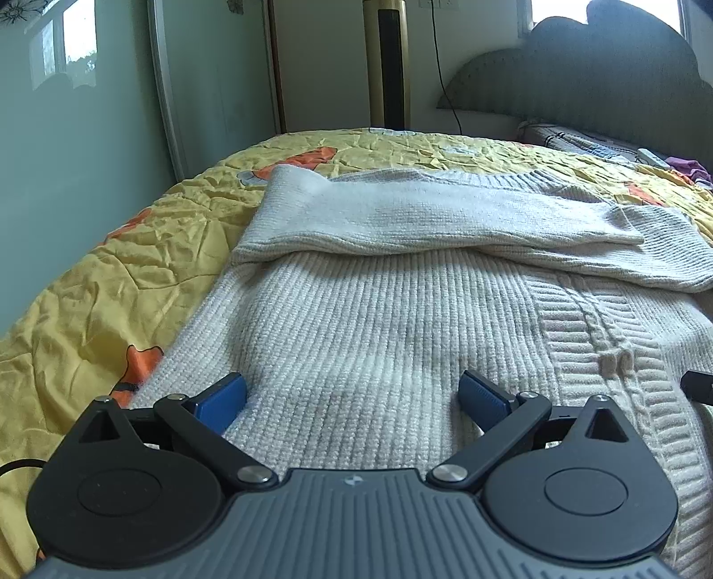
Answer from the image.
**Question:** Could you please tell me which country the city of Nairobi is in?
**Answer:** Nairobi is in Kenya.

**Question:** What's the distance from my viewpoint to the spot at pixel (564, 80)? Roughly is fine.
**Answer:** Approximately 1057 mm.

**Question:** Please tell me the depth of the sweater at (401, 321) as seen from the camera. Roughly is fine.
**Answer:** Approximately 186 mm.

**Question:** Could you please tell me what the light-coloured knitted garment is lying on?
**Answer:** A yellow patterned bedspread

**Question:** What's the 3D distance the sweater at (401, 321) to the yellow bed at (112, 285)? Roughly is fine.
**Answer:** Approximately 247 mm.

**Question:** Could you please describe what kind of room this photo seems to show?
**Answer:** It appears to be a bedroom.

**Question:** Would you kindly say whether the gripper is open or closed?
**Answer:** The gripper is open, with its two fingers spread apart.

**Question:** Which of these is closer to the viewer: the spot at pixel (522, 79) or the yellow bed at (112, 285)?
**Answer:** The yellow bed at (112, 285).

